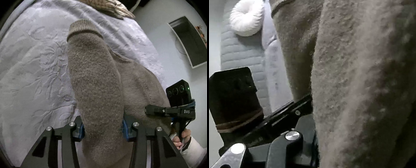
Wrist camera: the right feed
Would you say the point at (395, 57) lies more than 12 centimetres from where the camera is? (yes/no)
no
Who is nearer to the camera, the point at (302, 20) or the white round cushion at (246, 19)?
Going with the point at (302, 20).
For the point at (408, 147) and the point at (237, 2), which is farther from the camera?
The point at (237, 2) is deeper.
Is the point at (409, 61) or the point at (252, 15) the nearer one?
The point at (409, 61) is nearer the lens.
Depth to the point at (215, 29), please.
It's roughly 182.2 centimetres from the lens.
